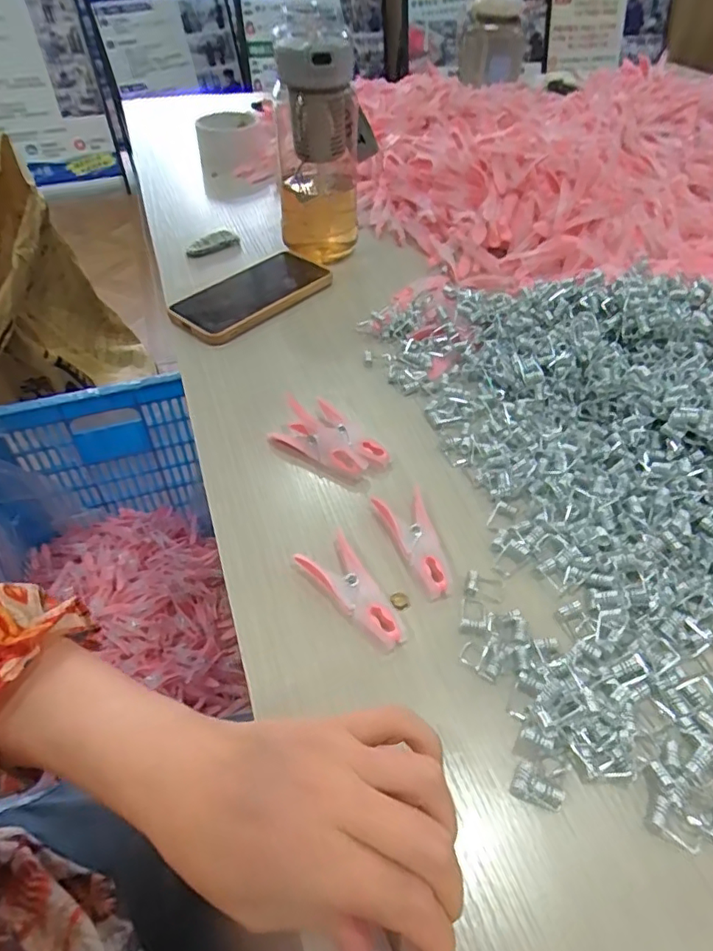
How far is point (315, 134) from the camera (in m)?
0.517
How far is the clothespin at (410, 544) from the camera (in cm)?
35.1
